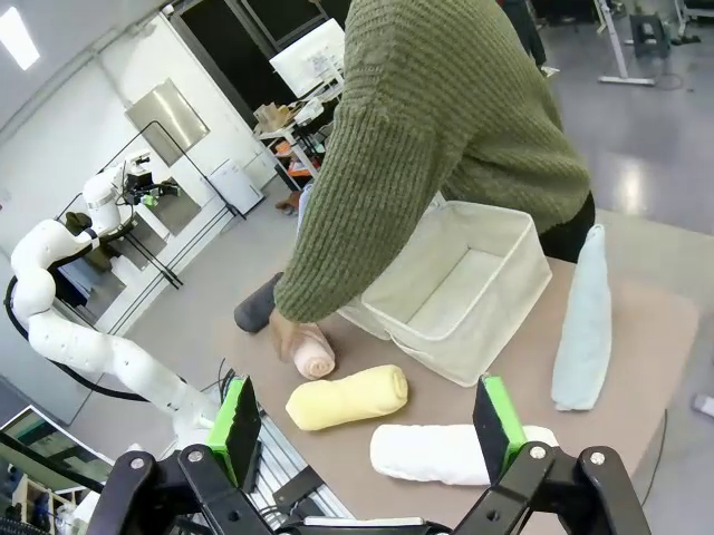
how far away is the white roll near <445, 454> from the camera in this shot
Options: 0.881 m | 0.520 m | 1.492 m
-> 0.520 m
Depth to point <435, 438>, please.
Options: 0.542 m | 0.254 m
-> 0.542 m
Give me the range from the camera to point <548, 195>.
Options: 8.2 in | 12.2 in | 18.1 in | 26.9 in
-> 26.9 in
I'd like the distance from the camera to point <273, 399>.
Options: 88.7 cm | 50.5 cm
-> 88.7 cm
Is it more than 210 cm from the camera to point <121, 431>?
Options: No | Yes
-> Yes
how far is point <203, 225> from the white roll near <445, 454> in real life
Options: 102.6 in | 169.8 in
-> 169.8 in
